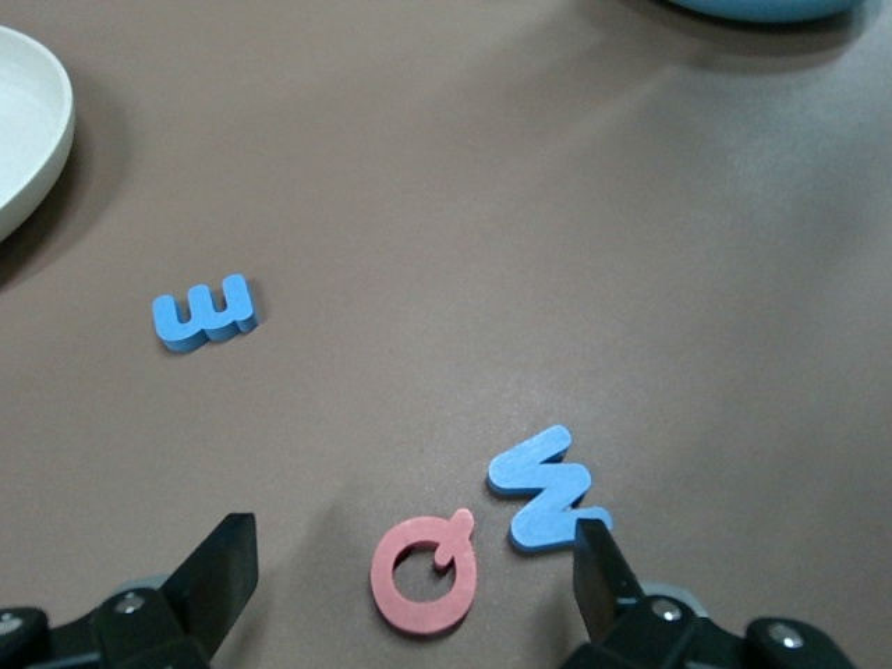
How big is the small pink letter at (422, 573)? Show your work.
Real span ≈ 3.1 cm
Opposite edges: (370, 576), (476, 570)
Span in the image = √((476 - 370)² + (576 - 570)²) = 106 px
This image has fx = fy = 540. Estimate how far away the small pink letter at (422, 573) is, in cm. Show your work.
Depth = focal length · real span / span in the image = 540 · 3.1 / 106 = 15.8 cm
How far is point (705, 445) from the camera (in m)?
0.190
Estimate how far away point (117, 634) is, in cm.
9.5
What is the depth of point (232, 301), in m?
0.210
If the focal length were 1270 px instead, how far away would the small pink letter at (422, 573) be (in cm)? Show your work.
Depth = focal length · real span / span in the image = 1270 · 3.1 / 106 = 37.1 cm
